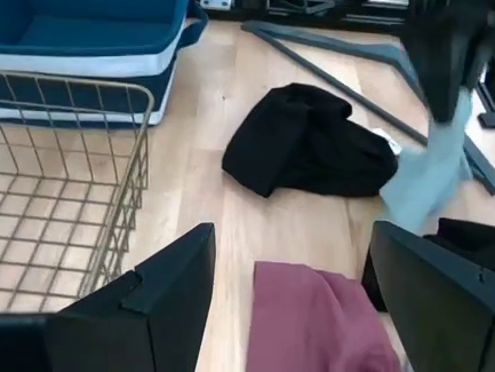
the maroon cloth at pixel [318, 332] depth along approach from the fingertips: 16.1 cm
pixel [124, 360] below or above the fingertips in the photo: below
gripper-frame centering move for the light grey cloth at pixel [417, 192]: 14.1 cm to the right, then 8.4 cm down
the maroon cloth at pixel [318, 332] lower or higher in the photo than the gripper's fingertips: lower
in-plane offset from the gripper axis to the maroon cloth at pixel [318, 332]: 4.4 cm to the right, then 19.1 cm down
